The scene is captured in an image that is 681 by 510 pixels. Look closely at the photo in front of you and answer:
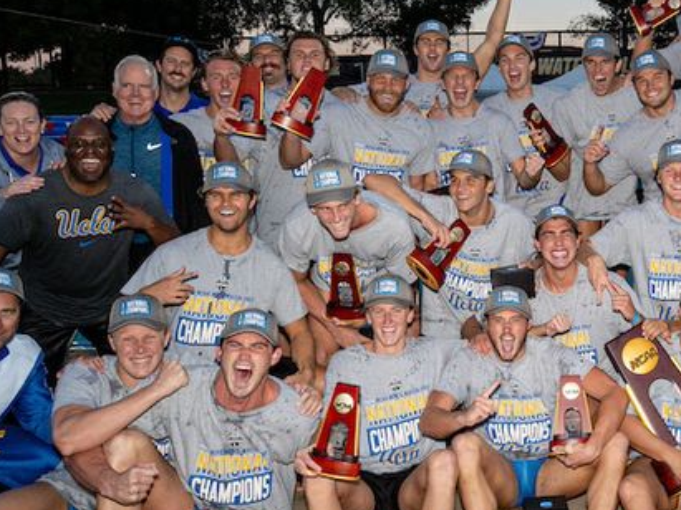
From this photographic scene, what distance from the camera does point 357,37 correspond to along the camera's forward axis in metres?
39.5

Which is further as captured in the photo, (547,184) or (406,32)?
(406,32)

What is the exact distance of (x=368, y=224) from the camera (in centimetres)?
539

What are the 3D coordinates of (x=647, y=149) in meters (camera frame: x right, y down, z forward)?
(2.18, -0.76, 5.61)

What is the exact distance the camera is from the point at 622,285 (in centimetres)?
457

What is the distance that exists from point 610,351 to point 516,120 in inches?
103

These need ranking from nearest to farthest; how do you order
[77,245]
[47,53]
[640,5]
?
[77,245]
[640,5]
[47,53]

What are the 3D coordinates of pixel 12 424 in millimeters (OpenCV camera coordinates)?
(-1522, 827, 4817)

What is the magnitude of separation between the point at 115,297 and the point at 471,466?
2.65 metres

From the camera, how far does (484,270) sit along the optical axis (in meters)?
5.14

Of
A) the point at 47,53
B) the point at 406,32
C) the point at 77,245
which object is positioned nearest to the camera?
the point at 77,245

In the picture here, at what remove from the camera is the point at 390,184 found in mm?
5643

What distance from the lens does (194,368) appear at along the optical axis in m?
4.59

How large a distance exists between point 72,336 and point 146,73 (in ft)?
6.30

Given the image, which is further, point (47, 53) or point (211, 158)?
point (47, 53)

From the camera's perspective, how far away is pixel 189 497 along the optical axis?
14.3 feet

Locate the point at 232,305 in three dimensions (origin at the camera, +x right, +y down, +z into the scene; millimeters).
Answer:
(-527, 269, 4980)

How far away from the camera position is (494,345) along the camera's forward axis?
4.45 metres

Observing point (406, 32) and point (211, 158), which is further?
point (406, 32)

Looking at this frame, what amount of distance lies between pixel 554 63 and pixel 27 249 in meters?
18.2

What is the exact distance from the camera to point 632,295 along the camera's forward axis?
4.58 meters

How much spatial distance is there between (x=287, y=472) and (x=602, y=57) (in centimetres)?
379

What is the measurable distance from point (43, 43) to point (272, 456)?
44256 mm
